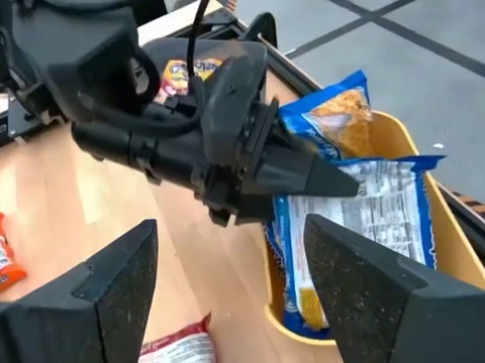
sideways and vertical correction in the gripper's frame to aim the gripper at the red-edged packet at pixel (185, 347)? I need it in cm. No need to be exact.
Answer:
left 2, down 17
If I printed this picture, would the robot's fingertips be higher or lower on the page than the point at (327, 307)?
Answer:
higher
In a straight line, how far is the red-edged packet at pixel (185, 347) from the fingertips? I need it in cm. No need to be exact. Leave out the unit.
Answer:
21
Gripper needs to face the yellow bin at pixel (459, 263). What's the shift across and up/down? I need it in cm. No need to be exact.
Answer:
right 17, down 8
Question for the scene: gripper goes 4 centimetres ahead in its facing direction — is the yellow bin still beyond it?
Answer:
yes
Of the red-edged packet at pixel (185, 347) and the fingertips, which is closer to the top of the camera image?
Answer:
the fingertips
